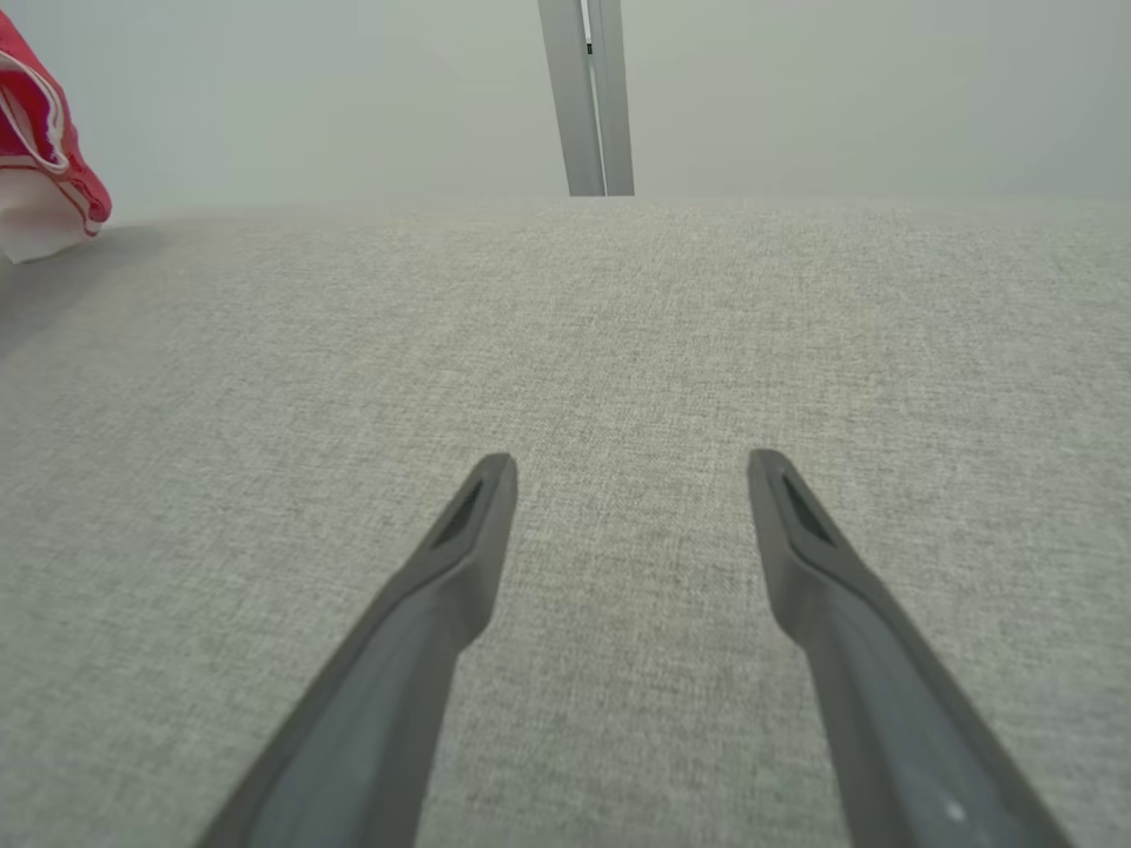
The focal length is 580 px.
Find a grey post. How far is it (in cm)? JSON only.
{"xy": [587, 94], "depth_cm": 56.5}
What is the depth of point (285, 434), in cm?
17.1
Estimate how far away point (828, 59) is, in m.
0.494
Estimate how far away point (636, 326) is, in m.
0.194
